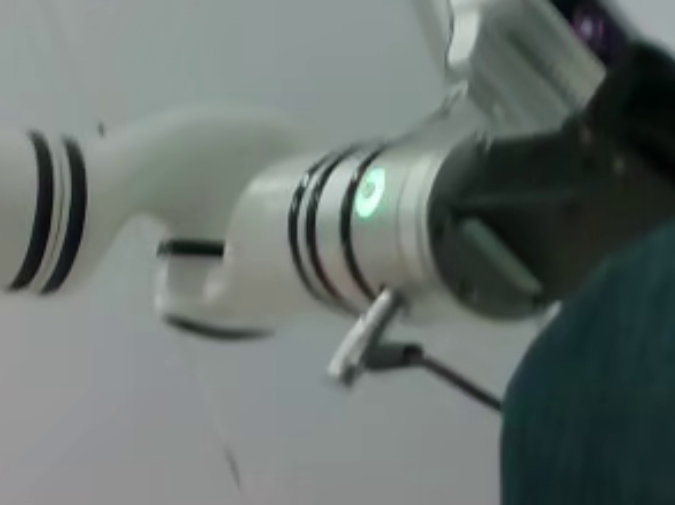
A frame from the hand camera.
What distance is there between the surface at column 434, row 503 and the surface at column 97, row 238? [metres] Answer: 0.94
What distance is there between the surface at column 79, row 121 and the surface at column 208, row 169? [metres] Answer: 0.89
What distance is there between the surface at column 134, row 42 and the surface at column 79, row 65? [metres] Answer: 0.06
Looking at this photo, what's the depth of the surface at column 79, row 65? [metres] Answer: 1.36
